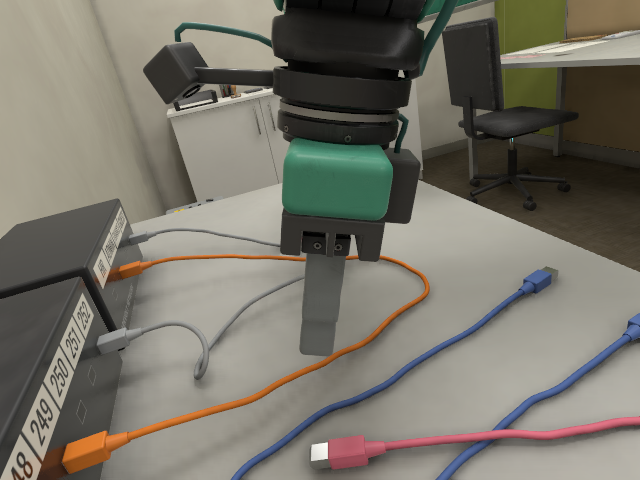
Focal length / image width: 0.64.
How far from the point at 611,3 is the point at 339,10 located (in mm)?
2987

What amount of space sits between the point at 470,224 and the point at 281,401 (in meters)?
0.34

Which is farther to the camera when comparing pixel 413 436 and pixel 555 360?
pixel 555 360

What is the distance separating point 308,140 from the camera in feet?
0.65

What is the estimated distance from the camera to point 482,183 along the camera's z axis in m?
2.73

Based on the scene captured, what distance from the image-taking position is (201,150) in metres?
2.48

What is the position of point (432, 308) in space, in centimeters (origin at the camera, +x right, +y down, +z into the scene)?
(10.7, 6.5, 39.2)

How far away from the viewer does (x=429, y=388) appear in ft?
1.00

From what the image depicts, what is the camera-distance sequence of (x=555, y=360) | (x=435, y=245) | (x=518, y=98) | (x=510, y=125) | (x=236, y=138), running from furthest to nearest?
(x=518, y=98) → (x=236, y=138) → (x=510, y=125) → (x=435, y=245) → (x=555, y=360)

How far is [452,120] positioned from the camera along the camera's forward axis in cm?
343.3

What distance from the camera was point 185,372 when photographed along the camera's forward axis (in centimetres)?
37.5

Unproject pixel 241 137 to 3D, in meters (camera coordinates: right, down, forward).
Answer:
(-0.479, -0.625, 2.520)

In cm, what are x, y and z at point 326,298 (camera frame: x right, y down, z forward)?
(0.4, 3.3, 23.4)

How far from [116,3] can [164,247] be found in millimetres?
2490

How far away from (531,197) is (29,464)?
7.886 ft

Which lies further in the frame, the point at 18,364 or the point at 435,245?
the point at 435,245

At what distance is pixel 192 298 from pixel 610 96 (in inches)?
115.49

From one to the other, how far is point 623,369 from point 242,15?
2.95 meters

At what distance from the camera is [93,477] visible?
0.28 metres

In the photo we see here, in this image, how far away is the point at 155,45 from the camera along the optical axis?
2.60 metres

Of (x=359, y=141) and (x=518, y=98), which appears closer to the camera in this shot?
(x=359, y=141)

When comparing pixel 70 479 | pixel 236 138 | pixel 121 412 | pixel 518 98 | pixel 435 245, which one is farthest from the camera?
pixel 518 98

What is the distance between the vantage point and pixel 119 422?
0.33 metres
